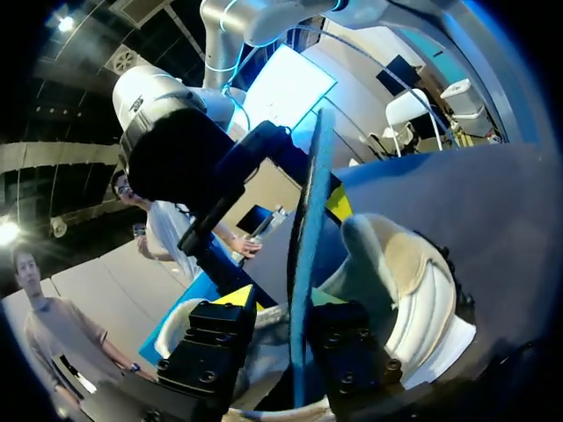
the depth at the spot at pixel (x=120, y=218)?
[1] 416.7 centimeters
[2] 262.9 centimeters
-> [1] 416.7 centimeters
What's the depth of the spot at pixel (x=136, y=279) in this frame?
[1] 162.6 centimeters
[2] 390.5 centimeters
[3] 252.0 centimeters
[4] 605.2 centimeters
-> [1] 162.6 centimeters
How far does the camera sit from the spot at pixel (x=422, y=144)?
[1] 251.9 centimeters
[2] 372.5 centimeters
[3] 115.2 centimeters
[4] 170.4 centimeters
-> [4] 170.4 centimeters
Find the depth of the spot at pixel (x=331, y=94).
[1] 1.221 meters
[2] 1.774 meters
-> [2] 1.774 meters
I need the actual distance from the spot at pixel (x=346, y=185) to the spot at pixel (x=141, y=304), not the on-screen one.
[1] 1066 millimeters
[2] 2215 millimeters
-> [2] 2215 millimeters
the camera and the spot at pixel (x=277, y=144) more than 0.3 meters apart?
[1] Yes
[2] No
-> [2] No
